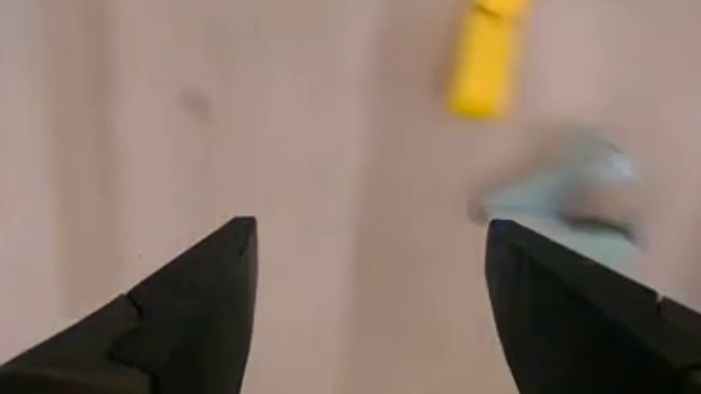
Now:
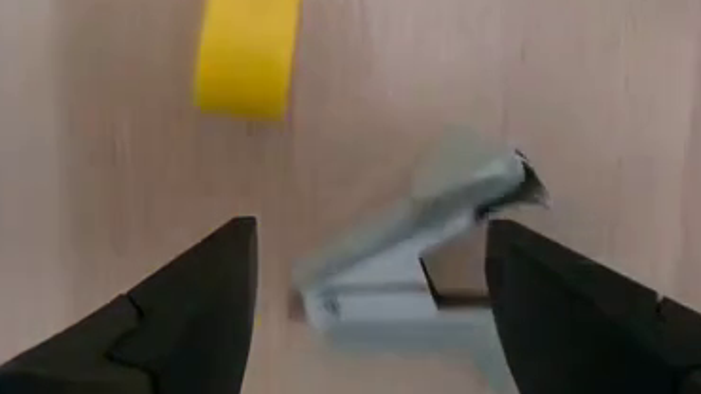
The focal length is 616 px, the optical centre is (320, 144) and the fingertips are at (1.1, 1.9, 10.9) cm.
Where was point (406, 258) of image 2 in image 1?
[547, 196]
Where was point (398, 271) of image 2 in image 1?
[543, 203]
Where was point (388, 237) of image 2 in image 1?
[539, 183]
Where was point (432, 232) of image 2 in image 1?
[563, 183]
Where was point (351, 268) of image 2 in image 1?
[516, 198]
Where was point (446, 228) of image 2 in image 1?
[571, 182]
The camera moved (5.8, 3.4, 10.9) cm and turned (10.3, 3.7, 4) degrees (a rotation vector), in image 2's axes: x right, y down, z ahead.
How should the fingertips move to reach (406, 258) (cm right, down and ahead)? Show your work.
In image 1: (547, 196)
Lens distortion: small
Without the rotation = (547, 196) rotated by (-10.3, -3.7, -4) degrees = (516, 293)
Shift in x = 516 - 406 = 110 px
Pixels from centre = 516 - 320 = 196 px
Depth = (focal length * move right - pixels from centre * move ahead) / shift = (616 * 5.8 - 196 * 10.9) / 110 = (3572.8 - 2136.4) / 110 = 1436.4 / 110 = 13.1 cm
Right of the camera = (x - centre x) * depth / focal length = (406 - 320) * 13.1 / 616 = 1.8 cm
Down from the camera = (y - centre y) * depth / focal length = (258 - 144) * 13.1 / 616 = 2.4 cm
Offset = (right, down, depth) - fingertips = (1.8, 2.4, 13.1) - (1.1, 1.9, 10.9) = (0.7, 0.5, 2.2) cm
Would the fingertips close on that exact spot? no
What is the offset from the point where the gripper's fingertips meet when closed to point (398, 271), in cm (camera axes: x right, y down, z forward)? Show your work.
In image 1: (543, 203)
Lens distortion: small
Without the rotation = (543, 203) rotated by (-10.3, -3.7, -4) degrees = (513, 301)
Shift in x = 513 - 398 = 115 px
Pixels from centre = 513 - 320 = 193 px
Depth = (focal length * move right - pixels from centre * move ahead) / shift = (616 * 5.8 - 193 * 10.9) / 115 = (3572.8 - 2103.7) / 115 = 1469.1 / 115 = 12.8 cm
Right of the camera = (x - centre x) * depth / focal length = (398 - 320) * 12.8 / 616 = 1.6 cm
Down from the camera = (y - centre y) * depth / focal length = (271 - 144) * 12.8 / 616 = 2.6 cm
Offset = (right, down, depth) - fingertips = (1.6, 2.6, 12.8) - (1.1, 1.9, 10.9) = (0.5, 0.7, 1.9) cm
Would the fingertips close on that exact spot? maybe
